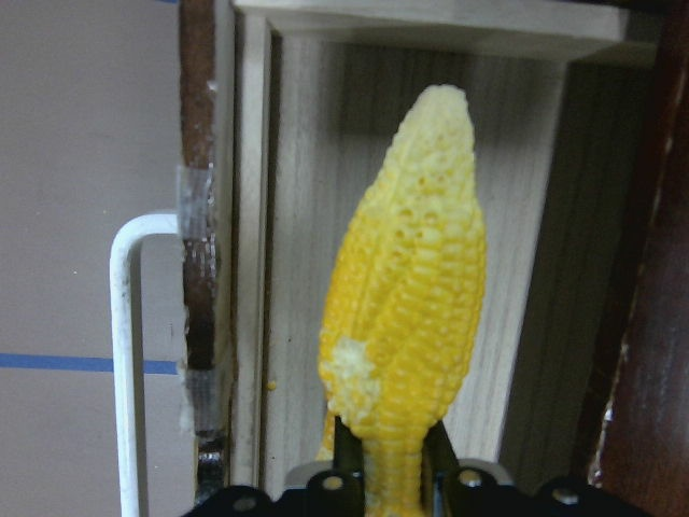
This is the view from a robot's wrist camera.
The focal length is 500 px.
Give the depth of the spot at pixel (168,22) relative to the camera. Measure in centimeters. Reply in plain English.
Measured from the camera, the spot at pixel (168,22) is 30 centimeters away.
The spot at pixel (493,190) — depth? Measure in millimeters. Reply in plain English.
From where the picture was taken, the spot at pixel (493,190) is about 222 millimeters away.
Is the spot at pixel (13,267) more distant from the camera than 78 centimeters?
Nope.
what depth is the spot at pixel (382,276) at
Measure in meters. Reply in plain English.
The spot at pixel (382,276) lies at roughly 0.12 meters from the camera.
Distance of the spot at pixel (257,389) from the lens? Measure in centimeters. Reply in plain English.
The spot at pixel (257,389) is at a depth of 20 centimeters.
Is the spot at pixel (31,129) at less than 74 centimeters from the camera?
Yep.
